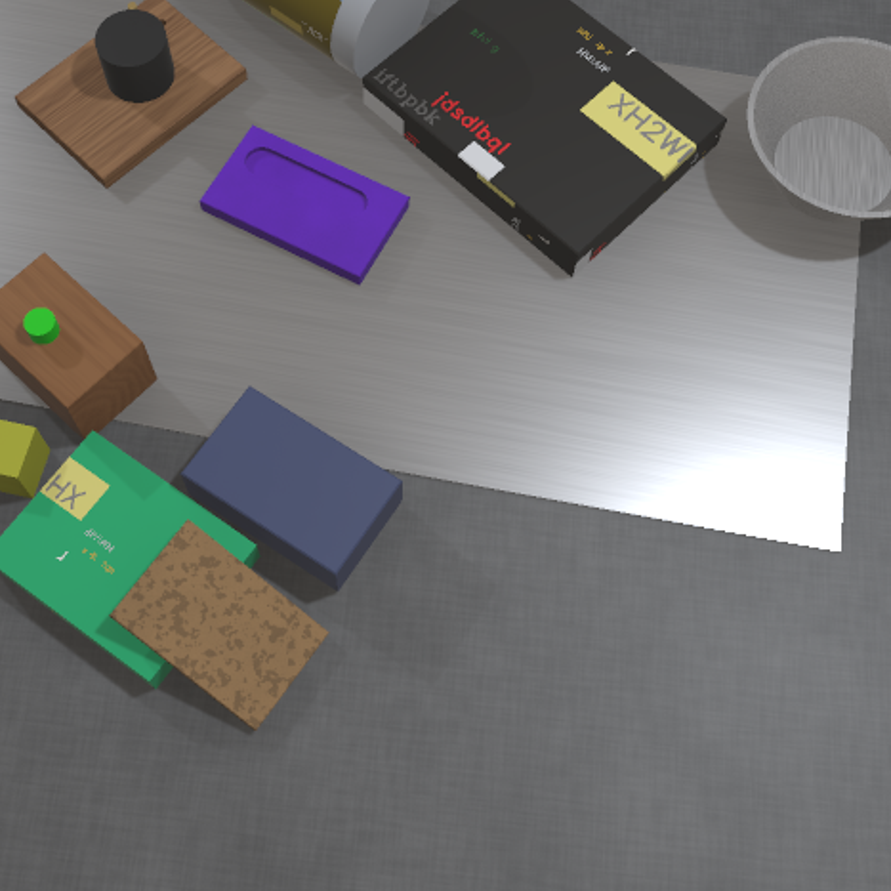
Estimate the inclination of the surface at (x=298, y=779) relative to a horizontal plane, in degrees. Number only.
0
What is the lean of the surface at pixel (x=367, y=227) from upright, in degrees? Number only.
90
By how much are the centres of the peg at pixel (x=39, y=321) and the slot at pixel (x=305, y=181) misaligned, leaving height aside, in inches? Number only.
6.0
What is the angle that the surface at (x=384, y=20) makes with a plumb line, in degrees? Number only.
0
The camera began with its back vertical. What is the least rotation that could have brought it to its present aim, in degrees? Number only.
68
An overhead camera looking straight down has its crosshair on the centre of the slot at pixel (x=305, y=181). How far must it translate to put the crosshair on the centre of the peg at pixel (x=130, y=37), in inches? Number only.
4.3
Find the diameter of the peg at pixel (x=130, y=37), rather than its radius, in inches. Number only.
1.4
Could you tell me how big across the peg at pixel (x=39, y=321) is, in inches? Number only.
0.5
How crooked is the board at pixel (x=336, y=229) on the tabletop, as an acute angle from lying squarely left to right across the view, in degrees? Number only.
27
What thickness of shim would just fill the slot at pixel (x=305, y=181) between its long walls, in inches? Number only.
0.7
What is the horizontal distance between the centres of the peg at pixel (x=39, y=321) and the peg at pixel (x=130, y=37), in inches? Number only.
6.6
